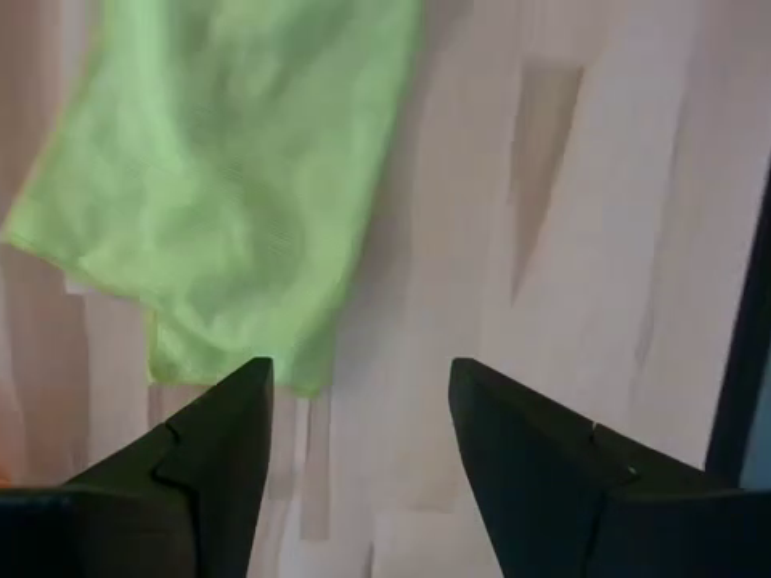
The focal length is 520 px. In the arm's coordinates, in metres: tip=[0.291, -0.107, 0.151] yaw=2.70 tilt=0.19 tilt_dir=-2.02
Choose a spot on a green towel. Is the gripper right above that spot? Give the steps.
Green towel: at (196, 201)
Spot straight below the gripper: (343, 280)
Offset right in the image ≈ -0.075 m
Offset up in the image ≈ 0.042 m
Image right, in the arm's axes = (cos(yaw), sin(yaw)) = (cos(2.70), sin(2.70)) = (-0.904, 0.427)
Image up, in the arm's axes = (-sin(yaw), cos(yaw)) = (-0.427, -0.904)
Move = offset right * image right + offset up * image up = -0.075 * (-0.904, 0.427) + 0.042 * (-0.427, -0.904) = (0.050, -0.070) m
Target = tip + move = (0.291, -0.107) + (0.050, -0.070) = (0.341, -0.177) m
Length of the move = sqrt(0.050^2 + (-0.070)^2) = 0.086 m
Lined up (within 0.02 m)? 0.086 >= 0.02, so no
